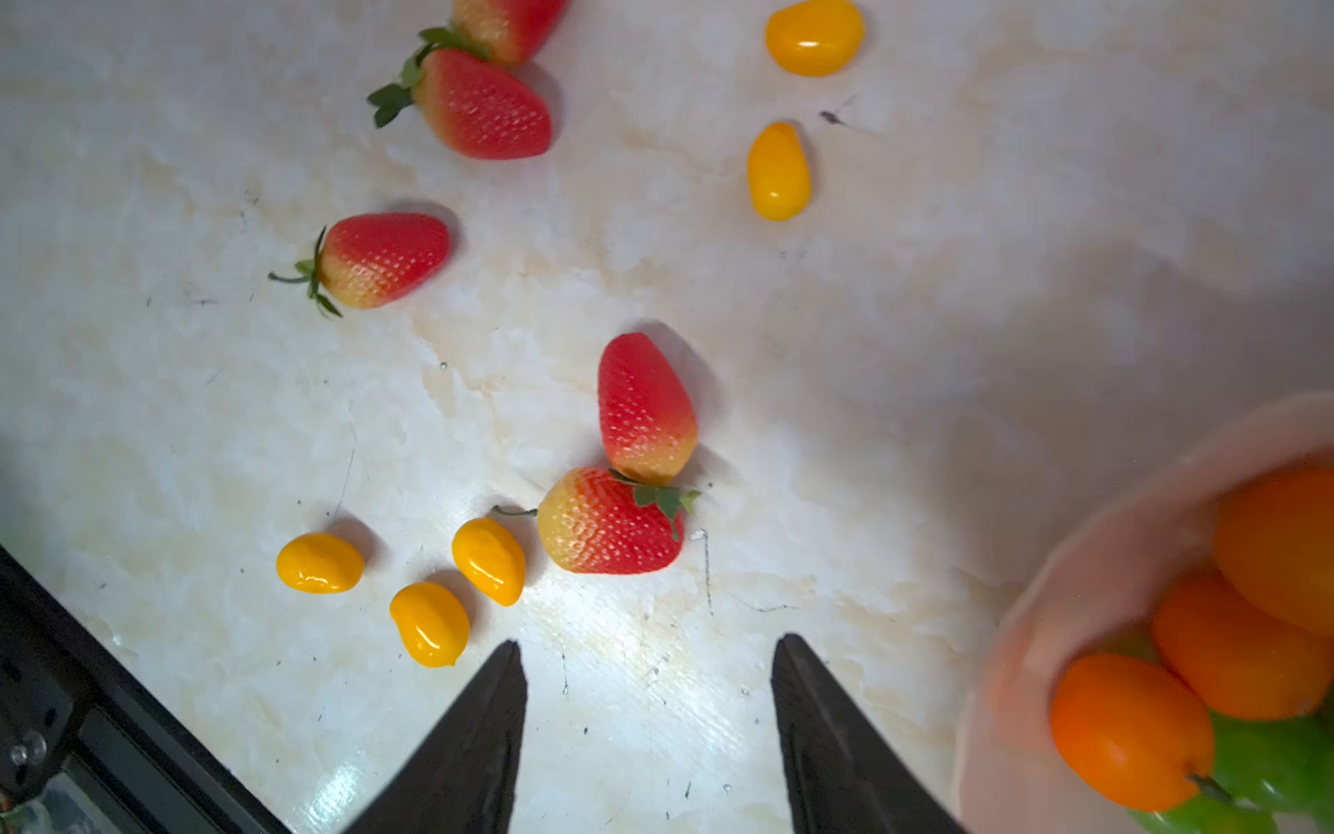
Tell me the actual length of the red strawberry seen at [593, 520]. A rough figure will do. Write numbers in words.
six centimetres
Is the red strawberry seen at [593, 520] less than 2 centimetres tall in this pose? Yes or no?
no
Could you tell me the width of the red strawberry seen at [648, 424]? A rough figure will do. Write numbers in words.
four centimetres
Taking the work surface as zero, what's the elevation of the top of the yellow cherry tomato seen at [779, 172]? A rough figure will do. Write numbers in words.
two centimetres
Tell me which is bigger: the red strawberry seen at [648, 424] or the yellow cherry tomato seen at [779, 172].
the red strawberry
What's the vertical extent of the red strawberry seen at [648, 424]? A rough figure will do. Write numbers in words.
three centimetres
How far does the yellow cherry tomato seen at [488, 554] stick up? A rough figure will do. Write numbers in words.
two centimetres
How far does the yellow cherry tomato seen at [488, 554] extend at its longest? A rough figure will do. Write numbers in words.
four centimetres
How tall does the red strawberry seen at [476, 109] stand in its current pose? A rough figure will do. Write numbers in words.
four centimetres
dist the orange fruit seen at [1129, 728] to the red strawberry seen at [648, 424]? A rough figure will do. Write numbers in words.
eighteen centimetres
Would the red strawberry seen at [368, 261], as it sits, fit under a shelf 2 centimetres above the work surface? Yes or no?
no
